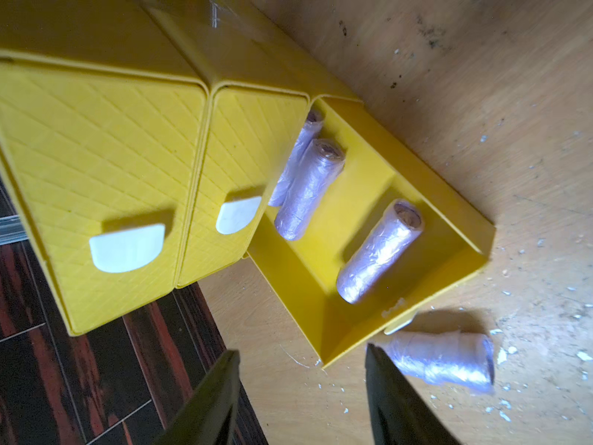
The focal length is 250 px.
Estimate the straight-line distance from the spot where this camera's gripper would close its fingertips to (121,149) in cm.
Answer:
11.1

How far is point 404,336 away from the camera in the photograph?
0.230 metres

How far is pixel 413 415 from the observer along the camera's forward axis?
0.206 ft

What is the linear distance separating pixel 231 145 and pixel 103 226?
78 millimetres

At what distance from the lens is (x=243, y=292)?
0.459m

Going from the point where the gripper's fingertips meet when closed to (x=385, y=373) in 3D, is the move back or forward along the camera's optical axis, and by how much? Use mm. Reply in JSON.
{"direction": "back", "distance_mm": 17}

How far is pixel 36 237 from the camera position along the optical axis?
0.109 metres

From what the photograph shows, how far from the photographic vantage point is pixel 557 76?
14.3cm

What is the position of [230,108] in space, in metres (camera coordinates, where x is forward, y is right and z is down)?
(0.129, -0.034, -0.055)

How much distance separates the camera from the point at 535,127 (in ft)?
0.505

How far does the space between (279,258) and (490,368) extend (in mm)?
209

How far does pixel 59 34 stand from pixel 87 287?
4.92 inches

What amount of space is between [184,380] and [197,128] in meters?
0.627

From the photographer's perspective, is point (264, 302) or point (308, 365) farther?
point (264, 302)

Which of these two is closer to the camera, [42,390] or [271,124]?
[271,124]

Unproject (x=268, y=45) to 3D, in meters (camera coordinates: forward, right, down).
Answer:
(0.197, -0.022, -0.132)

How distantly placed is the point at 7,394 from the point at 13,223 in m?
0.288

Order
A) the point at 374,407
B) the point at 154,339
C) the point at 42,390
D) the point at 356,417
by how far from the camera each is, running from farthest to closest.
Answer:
the point at 154,339
the point at 42,390
the point at 356,417
the point at 374,407

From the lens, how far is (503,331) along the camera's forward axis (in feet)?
0.630

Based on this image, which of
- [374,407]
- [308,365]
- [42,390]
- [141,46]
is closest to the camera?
[374,407]

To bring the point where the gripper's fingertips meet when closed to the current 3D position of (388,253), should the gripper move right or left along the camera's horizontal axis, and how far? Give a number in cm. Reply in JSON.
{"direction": "right", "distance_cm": 7.5}

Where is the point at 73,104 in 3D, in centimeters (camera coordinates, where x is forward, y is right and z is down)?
(8.8, -7.9, -3.9)

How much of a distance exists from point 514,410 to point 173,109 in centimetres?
31.0

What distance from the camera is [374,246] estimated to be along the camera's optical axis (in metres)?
0.210

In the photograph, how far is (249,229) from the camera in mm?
242

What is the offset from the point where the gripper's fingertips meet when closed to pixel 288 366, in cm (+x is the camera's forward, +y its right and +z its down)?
(32.1, -1.4, 17.3)

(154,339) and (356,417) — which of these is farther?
(154,339)
